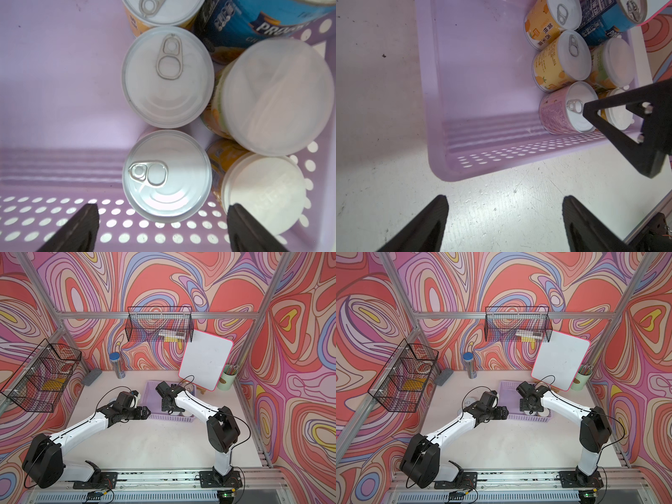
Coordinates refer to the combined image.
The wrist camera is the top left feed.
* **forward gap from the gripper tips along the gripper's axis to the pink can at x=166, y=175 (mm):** 40
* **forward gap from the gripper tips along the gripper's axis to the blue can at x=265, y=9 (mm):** 49
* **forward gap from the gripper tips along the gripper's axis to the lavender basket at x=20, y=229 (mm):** 18
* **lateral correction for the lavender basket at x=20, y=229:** left
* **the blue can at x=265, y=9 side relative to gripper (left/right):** right
